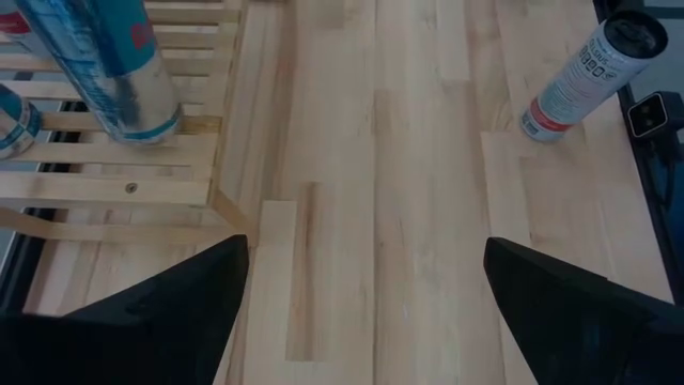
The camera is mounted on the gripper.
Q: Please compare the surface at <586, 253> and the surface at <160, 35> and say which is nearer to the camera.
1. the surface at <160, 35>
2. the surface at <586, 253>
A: 1. the surface at <160, 35>
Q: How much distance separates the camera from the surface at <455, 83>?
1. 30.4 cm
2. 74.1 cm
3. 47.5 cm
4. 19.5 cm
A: 3. 47.5 cm
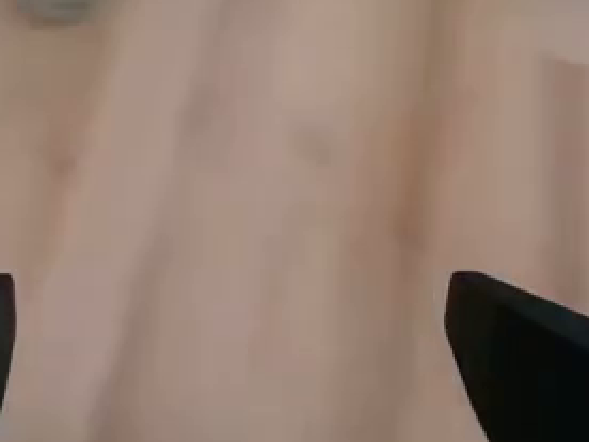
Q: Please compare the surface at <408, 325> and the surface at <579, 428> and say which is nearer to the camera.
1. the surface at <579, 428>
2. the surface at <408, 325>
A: 1. the surface at <579, 428>
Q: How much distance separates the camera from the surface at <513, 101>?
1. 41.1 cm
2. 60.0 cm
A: 1. 41.1 cm
